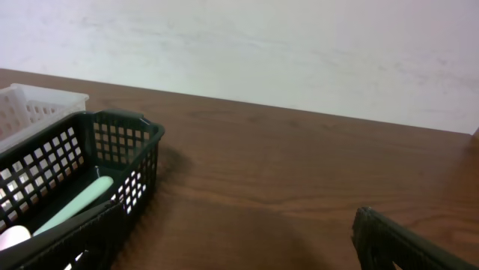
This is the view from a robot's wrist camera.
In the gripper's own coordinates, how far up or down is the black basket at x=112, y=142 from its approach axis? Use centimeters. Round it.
It's 8 centimeters down in the gripper's frame.
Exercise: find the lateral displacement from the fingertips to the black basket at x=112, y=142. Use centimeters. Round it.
For the black basket at x=112, y=142: 17 centimeters left.
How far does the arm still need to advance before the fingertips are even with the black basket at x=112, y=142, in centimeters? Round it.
22 centimeters forward.
